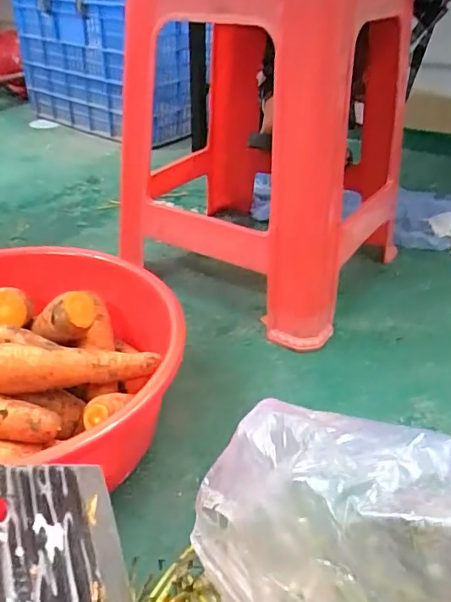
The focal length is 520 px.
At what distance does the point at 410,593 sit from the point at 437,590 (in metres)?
0.013

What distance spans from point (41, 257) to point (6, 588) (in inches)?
21.26

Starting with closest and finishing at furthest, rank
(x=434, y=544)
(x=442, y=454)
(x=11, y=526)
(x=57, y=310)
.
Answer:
(x=11, y=526)
(x=434, y=544)
(x=442, y=454)
(x=57, y=310)

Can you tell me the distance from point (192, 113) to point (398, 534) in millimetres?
1501

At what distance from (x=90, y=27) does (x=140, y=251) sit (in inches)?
34.28

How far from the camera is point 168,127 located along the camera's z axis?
155.9 centimetres

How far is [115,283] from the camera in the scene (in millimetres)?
654

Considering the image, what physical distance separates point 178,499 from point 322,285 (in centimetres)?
34.5

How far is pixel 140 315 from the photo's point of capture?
62.2cm

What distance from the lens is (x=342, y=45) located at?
625 mm

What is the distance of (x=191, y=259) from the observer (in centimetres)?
90.0

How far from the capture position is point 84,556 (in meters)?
0.224

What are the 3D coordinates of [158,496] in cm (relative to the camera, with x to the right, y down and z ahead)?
(-6.8, 19.8, 52.1)

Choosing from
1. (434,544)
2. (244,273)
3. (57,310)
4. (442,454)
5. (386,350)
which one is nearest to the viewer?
(434,544)

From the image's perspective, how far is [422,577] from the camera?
24.1 centimetres

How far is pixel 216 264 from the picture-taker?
0.873m

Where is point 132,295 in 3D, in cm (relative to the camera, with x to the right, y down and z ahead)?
(-11.4, -0.7, 63.0)

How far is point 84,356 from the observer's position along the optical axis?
0.497 meters

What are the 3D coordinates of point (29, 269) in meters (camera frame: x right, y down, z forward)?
(-0.259, -0.041, 0.672)

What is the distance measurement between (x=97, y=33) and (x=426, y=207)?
98.4 centimetres

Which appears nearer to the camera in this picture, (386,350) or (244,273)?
(386,350)

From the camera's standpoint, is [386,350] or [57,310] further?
[386,350]

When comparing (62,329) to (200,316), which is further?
(200,316)
